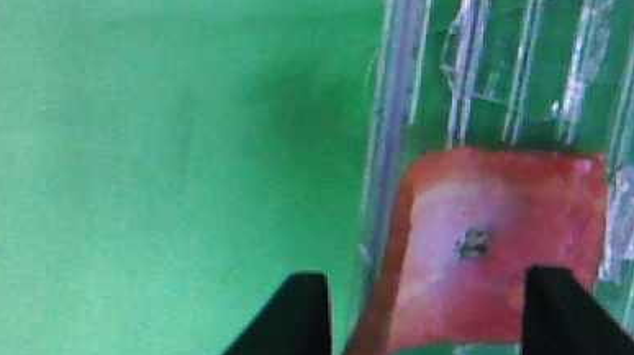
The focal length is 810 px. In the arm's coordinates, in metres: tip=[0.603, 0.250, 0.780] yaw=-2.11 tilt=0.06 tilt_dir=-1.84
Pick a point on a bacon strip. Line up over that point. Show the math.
Bacon strip: pixel (500, 252)
Going straight down, the gripper lands at: (408, 206)
Error right in the picture ≈ 0.019 m
Error up in the picture ≈ -0.010 m
Picture right, in the arm's axes = (cos(yaw), sin(yaw)) = (cos(-2.11), sin(-2.11)) = (-0.513, -0.858)
Picture up, in the arm's axes = (-sin(yaw), cos(yaw)) = (0.858, -0.513)
Move = error right × picture right + error up × picture up = 0.019 × (-0.513, -0.858) + (-0.010) × (0.858, -0.513) = (-0.018, -0.011) m
New position = tip + move = (0.603, 0.250) + (-0.018, -0.011) = (0.585, 0.239) m
Length of the move = √((-0.018)² + (-0.011)²) = 0.021 m
Lined up already (within 0.02 m)? 0.021 ≥ 0.02, so no
